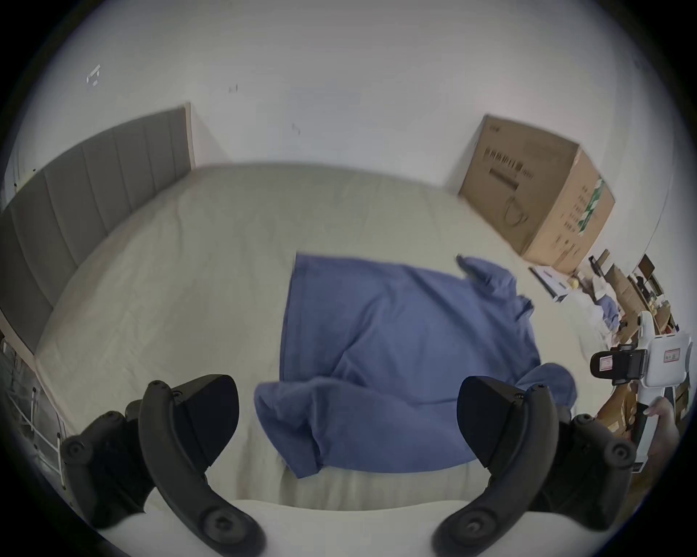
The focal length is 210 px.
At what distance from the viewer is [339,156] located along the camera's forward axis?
0.899 m

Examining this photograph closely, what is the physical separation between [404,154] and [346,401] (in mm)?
1068

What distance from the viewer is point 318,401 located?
204 mm

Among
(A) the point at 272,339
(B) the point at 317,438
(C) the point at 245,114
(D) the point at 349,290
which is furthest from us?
(C) the point at 245,114

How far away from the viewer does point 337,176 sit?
0.794 m

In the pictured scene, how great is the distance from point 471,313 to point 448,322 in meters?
0.068

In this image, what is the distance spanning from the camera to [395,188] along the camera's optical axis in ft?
2.616

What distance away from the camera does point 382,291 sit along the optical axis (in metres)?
0.355

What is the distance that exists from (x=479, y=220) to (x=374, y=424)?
2.856ft

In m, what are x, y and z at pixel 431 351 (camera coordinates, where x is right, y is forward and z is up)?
(0.124, 0.284, -0.110)

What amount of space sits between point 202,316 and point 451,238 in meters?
0.631

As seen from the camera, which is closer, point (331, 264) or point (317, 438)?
point (317, 438)

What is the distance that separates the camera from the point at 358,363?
0.837ft

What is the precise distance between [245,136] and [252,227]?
738 mm

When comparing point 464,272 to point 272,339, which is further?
point 464,272

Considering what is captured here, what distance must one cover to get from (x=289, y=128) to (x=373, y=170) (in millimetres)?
468

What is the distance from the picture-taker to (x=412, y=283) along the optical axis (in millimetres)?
381

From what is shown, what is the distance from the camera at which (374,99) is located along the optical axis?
0.700m

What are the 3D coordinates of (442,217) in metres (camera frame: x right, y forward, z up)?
(0.331, 0.664, 0.220)

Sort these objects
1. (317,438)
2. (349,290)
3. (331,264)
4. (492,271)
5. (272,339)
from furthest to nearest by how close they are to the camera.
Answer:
(492,271)
(331,264)
(349,290)
(272,339)
(317,438)

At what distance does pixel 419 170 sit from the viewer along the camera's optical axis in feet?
3.120

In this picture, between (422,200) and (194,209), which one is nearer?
(194,209)

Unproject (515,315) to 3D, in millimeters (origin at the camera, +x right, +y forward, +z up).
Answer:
(370, 357, -81)
